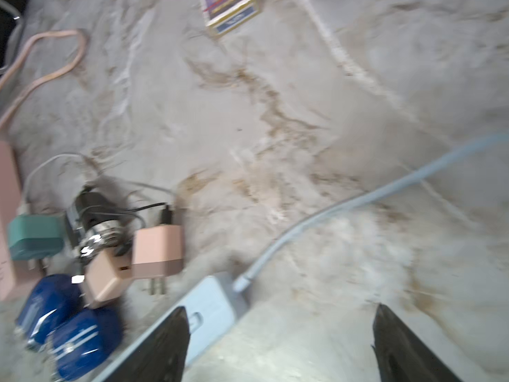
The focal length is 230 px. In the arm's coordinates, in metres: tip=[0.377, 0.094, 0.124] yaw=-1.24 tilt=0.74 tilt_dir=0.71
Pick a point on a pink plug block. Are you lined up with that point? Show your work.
Pink plug block: at (15, 285)
Where the gripper would land if lowered vertically: (323, 278)
Error right in the image ≈ -0.366 m
Error up in the image ≈ -0.025 m
Image right, in the arm's axes = (cos(yaw), sin(yaw)) = (cos(-1.24), sin(-1.24)) = (0.325, -0.946)
Image up, in the arm's axes = (-sin(yaw), cos(yaw)) = (0.946, 0.325)
Move = error right × image right + error up × image up = -0.366 × (0.325, -0.946) + (-0.025) × (0.946, 0.325) = (-0.143, 0.338) m
New position = tip + move = (0.377, 0.094) + (-0.143, 0.338) = (0.234, 0.432) m
Length of the move = √((-0.143)² + 0.338²) = 0.367 m
Lined up (within 0.02 m)? 0.367 ≥ 0.02, so no
